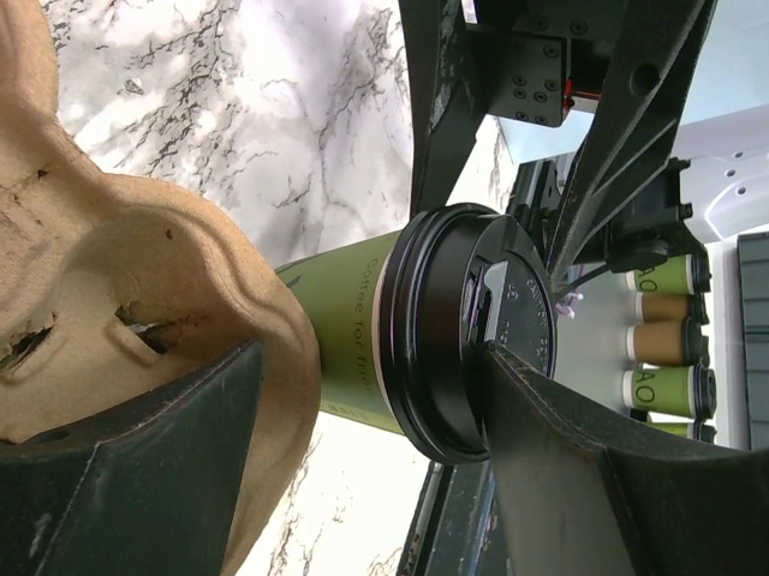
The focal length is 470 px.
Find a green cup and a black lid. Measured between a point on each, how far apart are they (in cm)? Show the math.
Green cup: at (685, 275), depth: about 79.5 cm
Black lid: at (460, 252), depth: about 14.4 cm
Difference across the image: about 48.5 cm
Depth difference = 79.5 - 14.4 = 65.1 cm
Total distance = sqrt(difference across the image^2 + depth difference^2) = sqrt(48.5^2 + 65.1^2) = 81.2 cm
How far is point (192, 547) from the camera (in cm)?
9.9
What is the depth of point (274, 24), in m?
0.24
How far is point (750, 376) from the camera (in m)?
2.09
